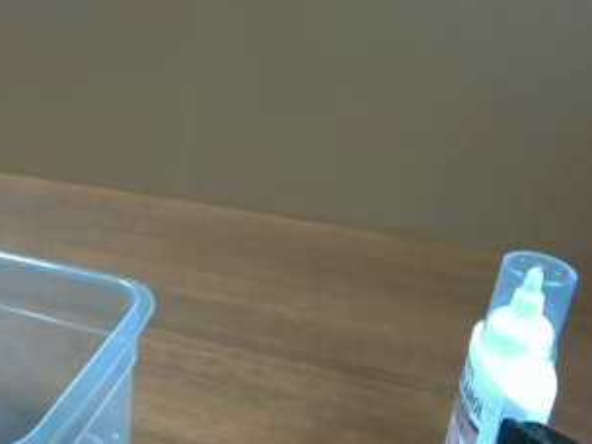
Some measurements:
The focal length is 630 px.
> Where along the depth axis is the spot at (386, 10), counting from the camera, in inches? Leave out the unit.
22.0
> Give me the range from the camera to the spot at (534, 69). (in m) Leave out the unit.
0.561
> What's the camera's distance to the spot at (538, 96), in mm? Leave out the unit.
570
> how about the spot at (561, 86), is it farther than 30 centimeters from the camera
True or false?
True
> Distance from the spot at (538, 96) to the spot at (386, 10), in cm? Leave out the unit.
14.8
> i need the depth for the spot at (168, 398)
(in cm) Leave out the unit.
38.2
